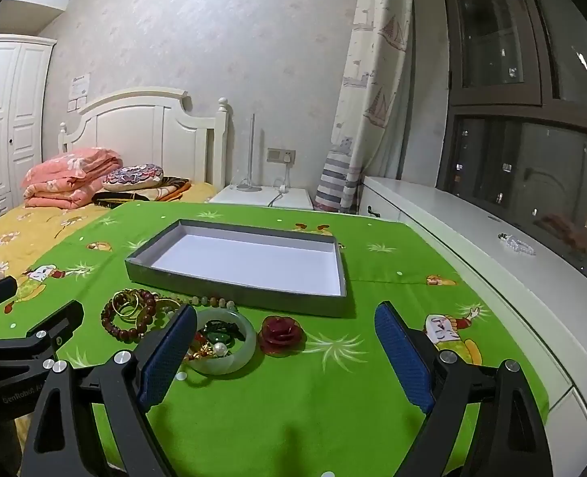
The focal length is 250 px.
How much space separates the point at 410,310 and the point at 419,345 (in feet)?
0.841

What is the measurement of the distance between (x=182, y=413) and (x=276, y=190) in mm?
1396

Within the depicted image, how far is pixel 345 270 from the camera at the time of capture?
1.266ft

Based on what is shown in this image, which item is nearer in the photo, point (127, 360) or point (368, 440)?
point (127, 360)

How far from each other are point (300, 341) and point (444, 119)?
1.219m

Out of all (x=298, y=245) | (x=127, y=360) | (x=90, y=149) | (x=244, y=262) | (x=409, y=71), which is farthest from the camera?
(x=90, y=149)

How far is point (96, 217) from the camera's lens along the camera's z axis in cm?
89.9

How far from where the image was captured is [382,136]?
0.961 meters

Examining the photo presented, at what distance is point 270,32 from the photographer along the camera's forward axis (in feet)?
3.809

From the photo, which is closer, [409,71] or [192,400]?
[192,400]

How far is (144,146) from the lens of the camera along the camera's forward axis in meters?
1.397

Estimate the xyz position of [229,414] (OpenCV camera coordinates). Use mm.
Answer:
(-51, 142, 159)

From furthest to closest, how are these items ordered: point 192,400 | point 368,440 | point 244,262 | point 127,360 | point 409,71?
point 409,71
point 244,262
point 192,400
point 368,440
point 127,360

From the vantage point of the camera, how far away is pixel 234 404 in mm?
169

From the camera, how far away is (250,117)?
139.6 centimetres

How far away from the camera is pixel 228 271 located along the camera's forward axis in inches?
13.68

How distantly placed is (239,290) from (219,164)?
1364mm

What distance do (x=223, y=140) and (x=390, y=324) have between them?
153.7 centimetres

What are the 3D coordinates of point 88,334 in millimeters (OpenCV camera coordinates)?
(-229, 108, 193)

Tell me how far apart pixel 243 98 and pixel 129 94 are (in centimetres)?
82.6

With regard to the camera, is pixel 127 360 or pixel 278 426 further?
pixel 278 426

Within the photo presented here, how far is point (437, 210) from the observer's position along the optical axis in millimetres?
585

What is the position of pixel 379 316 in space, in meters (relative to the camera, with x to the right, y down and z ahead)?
(0.040, 0.036, 0.108)
